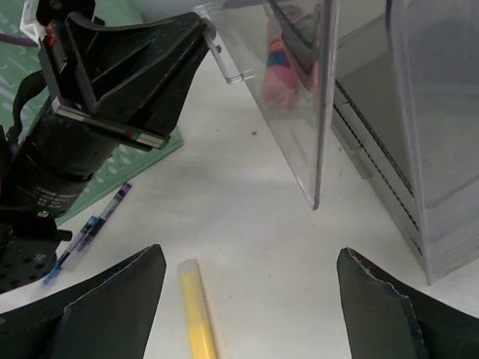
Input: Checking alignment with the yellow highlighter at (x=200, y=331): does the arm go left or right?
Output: left
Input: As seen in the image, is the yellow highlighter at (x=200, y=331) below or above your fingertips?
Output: below
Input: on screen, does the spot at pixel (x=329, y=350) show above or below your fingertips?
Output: below
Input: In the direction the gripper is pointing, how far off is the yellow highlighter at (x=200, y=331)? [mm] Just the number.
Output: 67
